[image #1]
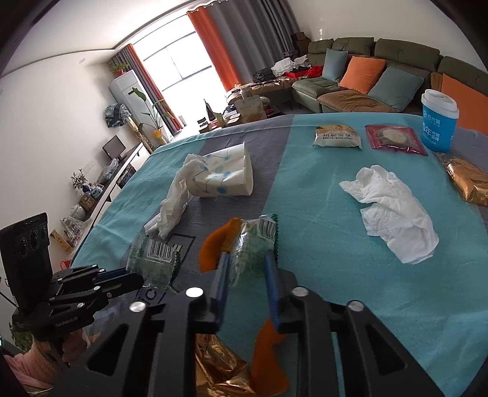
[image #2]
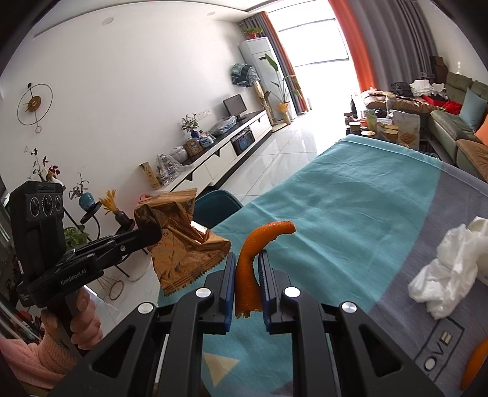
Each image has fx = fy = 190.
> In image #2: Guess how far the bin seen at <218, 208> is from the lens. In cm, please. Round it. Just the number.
45
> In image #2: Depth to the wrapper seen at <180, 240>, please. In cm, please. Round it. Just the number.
14
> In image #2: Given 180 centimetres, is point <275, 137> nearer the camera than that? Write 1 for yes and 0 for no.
0
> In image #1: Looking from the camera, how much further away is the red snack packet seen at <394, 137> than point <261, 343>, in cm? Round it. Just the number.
8
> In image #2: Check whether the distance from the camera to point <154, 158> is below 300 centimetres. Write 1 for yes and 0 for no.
1
